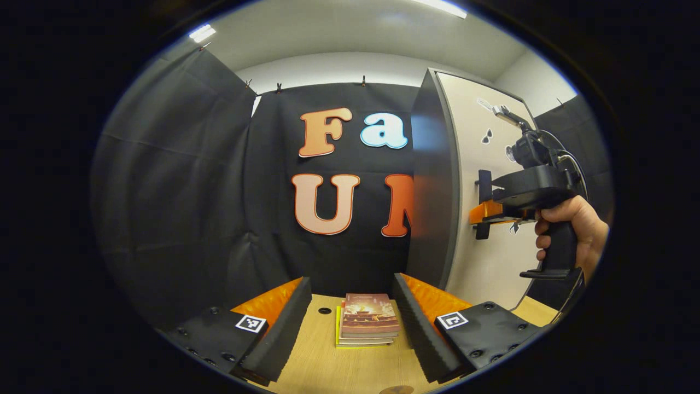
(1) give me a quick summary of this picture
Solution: A fisheye view past two gripper jaws shows a small stack of books or magazines on a wooden surface, with large letters on a black curtain behind and a hand holding another gripper device beside a cabinet at right.
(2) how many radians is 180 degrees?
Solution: Pi, about 3.14 radians
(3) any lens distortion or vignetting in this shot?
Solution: Yes, it's a fisheye view with curved distortion and black around the edges.
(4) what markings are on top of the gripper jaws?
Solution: Each side has a square black-and-white fiducial-style tag.
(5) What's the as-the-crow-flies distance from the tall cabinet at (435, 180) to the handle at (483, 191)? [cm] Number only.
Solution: 16.4
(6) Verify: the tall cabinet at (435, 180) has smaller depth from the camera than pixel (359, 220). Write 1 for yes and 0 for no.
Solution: 1
